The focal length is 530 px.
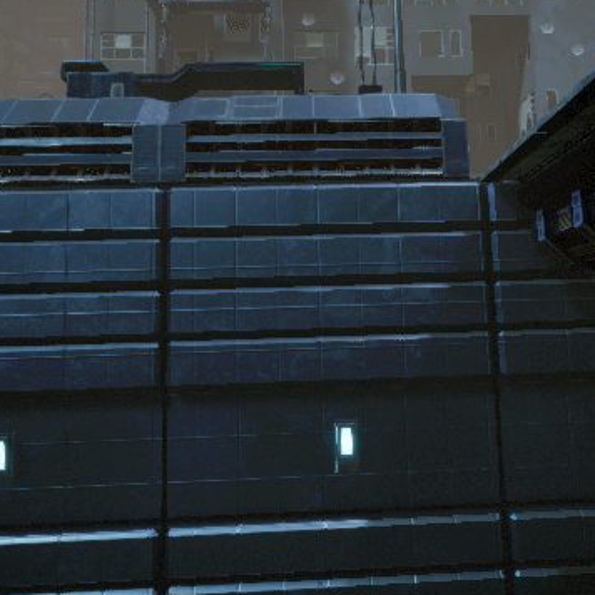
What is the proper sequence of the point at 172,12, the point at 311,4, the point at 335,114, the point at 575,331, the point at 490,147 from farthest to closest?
1. the point at 490,147
2. the point at 311,4
3. the point at 172,12
4. the point at 335,114
5. the point at 575,331

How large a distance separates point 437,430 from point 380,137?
562 cm

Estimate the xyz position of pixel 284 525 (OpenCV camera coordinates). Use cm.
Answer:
(-18, 391, 960)

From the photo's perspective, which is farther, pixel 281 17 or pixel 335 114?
pixel 281 17

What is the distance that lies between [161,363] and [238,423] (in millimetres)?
1747

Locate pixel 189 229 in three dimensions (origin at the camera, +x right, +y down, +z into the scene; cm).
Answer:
(-194, -127, 993)

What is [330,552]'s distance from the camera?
9.48 m

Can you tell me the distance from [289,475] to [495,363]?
4.27 meters

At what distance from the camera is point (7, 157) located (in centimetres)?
1046

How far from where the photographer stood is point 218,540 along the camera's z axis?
9578 millimetres

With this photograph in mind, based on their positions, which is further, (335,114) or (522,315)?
(335,114)

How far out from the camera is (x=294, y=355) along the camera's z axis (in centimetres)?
969

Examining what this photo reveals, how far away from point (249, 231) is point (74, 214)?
10.4ft

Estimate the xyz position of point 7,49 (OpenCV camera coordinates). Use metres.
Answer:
(-30.65, -26.61, 57.92)

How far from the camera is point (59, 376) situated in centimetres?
984

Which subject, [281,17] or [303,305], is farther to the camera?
[281,17]

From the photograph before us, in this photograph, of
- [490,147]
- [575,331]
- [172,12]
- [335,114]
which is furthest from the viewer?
[490,147]

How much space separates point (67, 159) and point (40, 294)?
2612 millimetres

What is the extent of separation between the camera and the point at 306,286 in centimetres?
982

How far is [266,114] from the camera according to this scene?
10484 mm

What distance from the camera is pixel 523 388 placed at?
9678 mm

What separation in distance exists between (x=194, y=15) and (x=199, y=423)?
21.8 m

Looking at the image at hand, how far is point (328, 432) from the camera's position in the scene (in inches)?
386
